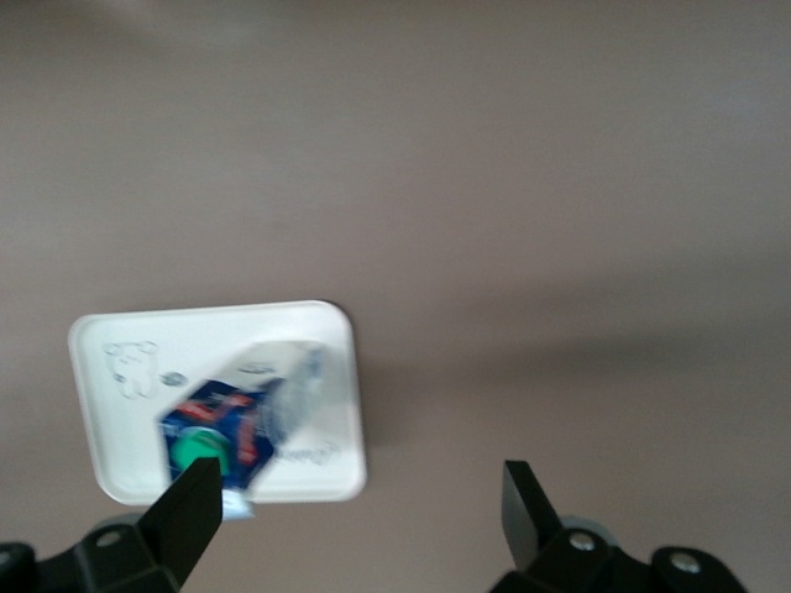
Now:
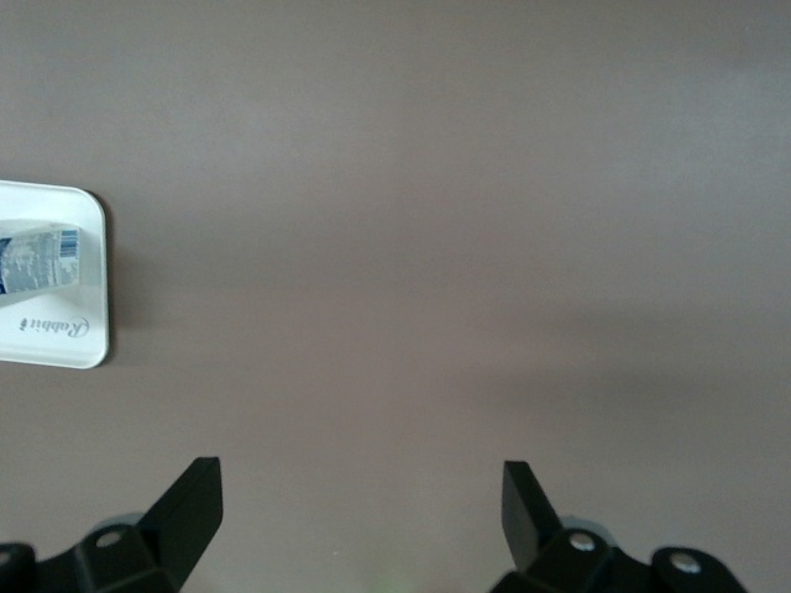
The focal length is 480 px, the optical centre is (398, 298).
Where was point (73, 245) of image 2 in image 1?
[318, 364]
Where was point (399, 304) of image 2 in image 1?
[705, 370]
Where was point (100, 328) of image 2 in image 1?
[351, 450]
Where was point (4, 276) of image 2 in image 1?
[280, 420]
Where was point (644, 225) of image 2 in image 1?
out of view
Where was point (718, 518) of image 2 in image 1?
out of view
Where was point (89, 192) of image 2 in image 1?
[329, 301]
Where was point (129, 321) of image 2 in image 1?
[381, 438]
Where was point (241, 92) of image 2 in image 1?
[491, 160]
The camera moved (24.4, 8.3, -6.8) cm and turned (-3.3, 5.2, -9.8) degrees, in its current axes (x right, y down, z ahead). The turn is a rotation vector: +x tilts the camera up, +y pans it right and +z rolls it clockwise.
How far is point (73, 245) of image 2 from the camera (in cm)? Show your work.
Match in image 1: (318, 364)
Lens distortion: small
With the camera's turn undone = (318, 364) rotated by (3.3, -5.2, 9.8) degrees = (265, 319)
Parallax in x = 265 - 73 = 192 px
Pixels from centre = 265 - 398 = -133 px
Depth = (focal length * move right - pixels from centre * move ahead) / parallax = (480 * 24.4 - (-133) * (-6.8)) / 192 = (11712 - 904.4) / 192 = 10807.6 / 192 = 56.3 cm
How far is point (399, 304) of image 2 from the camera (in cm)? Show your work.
Match in image 1: (705, 370)
Lens distortion: small
With the camera's turn undone = (705, 370) rotated by (3.3, -5.2, 9.8) degrees = (631, 384)
Parallax in x = 631 - 399 = 232 px
Pixels from centre = 631 - 398 = 233 px
Depth = (focal length * move right - pixels from centre * move ahead) / parallax = (480 * 24.4 - 233 * (-6.8)) / 232 = (11712 - (-1584.4)) / 232 = 13296.4 / 232 = 57.3 cm
